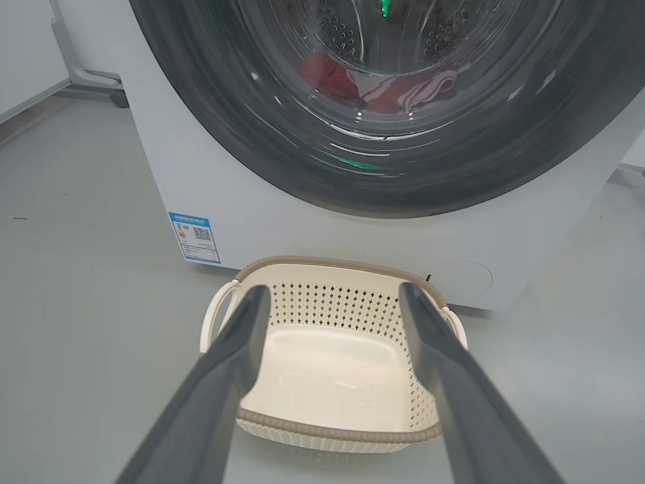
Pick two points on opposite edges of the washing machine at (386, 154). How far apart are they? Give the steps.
Real size ~ 57.5 cm
Edges: (147, 154), (624, 154)
Apparent size = 624 - 147 = 477 px
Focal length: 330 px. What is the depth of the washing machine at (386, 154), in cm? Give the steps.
Depth = focal length * real size / apparent size = 330 * 57.5 / 477 = 39.8 cm
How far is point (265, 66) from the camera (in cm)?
34.3
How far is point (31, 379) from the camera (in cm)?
44.4
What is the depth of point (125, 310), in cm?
53.6
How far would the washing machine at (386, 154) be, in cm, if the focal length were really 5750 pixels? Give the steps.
Depth = focal length * real size / apparent size = 5750 * 57.5 / 477 = 693.1 cm
